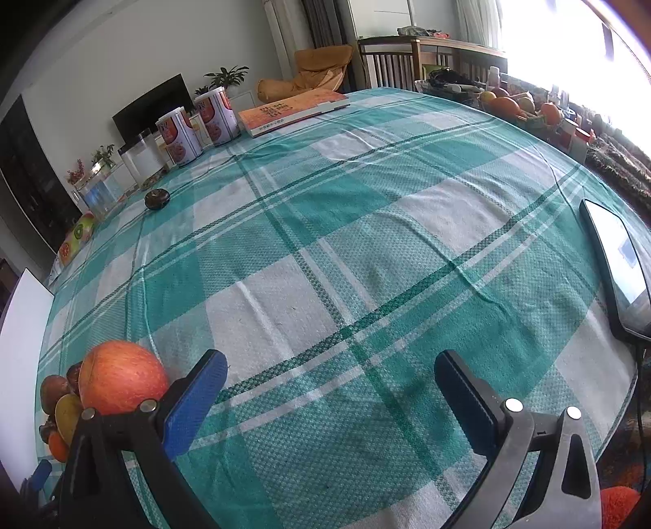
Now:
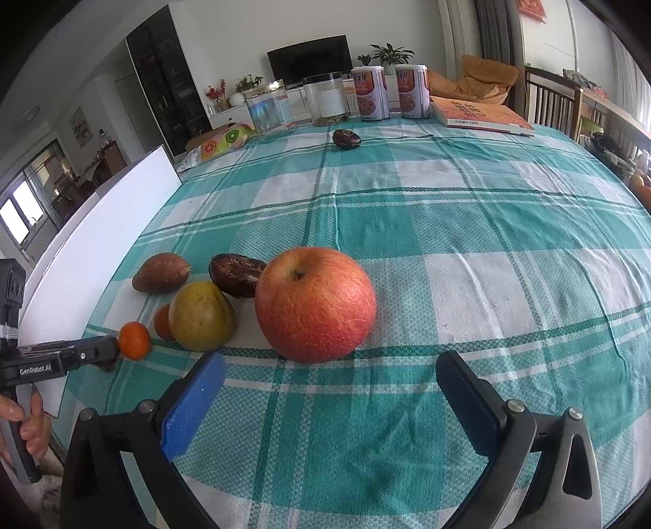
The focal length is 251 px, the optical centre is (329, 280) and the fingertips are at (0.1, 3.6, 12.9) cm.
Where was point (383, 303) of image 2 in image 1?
[177, 364]
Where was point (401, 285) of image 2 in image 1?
[188, 341]
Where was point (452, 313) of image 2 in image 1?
[232, 351]
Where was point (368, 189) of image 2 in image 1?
[167, 249]
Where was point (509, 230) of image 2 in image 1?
[298, 225]
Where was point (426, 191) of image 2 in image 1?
[215, 225]
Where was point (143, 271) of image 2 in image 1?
[42, 397]
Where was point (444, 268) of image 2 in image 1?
[223, 306]
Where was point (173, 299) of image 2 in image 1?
[56, 417]
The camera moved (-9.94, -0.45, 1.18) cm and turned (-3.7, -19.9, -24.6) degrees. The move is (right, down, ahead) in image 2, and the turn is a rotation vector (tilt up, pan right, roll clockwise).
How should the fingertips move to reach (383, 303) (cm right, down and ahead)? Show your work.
Match in image 1: (177, 364)
Lens distortion: too large to triangulate
Estimated depth ≈ 16.4 cm
Right of the camera = (x - centre x) × depth / focal length = (383 - 329) × 16.4 / 251 = 3.5 cm
Down from the camera = (y - centre y) × depth / focal length = (303 - 280) × 16.4 / 251 = 1.5 cm
From the fingertips = (right, down, depth) - fingertips = (3.5, 1.5, 16.4) - (0.1, 3.6, 12.9) = (3.4, -2.1, 3.5) cm
Between the fingers? no
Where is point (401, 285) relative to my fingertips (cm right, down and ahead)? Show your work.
Match in image 1: (188, 341)
Lens distortion: too large to triangulate
Estimated depth ≈ 17.1 cm
Right of the camera ≈ 5.1 cm
Down from the camera ≈ 0.4 cm
From the fingertips = (right, down, depth) - fingertips = (5.1, 0.4, 17.1) - (0.1, 3.6, 12.9) = (5.0, -3.2, 4.2) cm
Between the fingers? no
